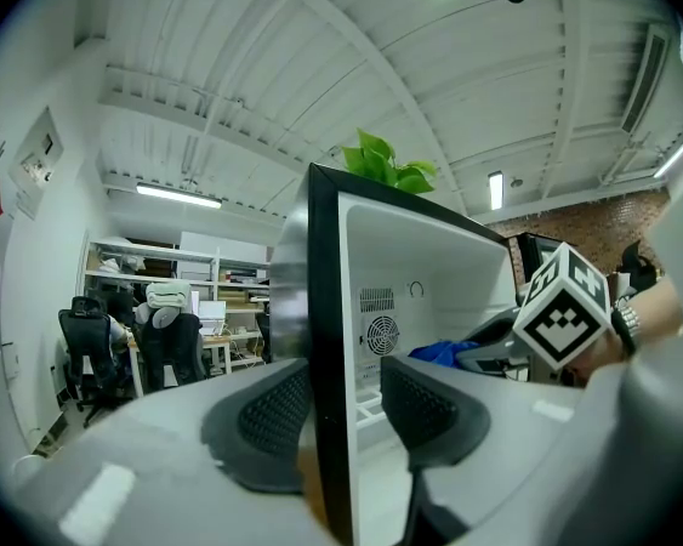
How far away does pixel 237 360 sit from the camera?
8.978 feet

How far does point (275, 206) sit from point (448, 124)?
3060 millimetres

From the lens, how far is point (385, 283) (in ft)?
1.313

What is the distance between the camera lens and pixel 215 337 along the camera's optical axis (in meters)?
1.766

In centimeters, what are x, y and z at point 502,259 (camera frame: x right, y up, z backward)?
(32.2, 2.5, -29.7)

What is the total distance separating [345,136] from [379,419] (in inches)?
93.14

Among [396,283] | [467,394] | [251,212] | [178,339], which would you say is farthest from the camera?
[251,212]

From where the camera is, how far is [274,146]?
6.129ft

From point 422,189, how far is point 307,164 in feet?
7.959

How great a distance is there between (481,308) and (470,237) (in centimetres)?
21.5

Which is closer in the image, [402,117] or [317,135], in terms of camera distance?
[402,117]

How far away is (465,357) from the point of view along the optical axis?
0.206 meters

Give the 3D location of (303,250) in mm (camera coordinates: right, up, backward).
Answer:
(-25, 15, -119)

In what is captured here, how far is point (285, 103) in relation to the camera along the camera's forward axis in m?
1.323

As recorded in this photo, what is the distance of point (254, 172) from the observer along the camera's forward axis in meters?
2.292

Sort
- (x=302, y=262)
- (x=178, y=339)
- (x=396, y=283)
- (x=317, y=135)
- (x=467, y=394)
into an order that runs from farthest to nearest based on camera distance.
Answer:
(x=317, y=135)
(x=178, y=339)
(x=396, y=283)
(x=302, y=262)
(x=467, y=394)

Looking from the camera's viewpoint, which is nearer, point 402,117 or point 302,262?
point 302,262

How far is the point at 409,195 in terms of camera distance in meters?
0.164

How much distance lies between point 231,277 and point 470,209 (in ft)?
15.820

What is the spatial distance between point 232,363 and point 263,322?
1148 millimetres

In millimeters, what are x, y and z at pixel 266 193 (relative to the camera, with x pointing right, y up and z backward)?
(-1280, 1347, -2830)

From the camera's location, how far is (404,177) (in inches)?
11.93

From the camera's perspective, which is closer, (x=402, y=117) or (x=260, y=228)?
(x=402, y=117)
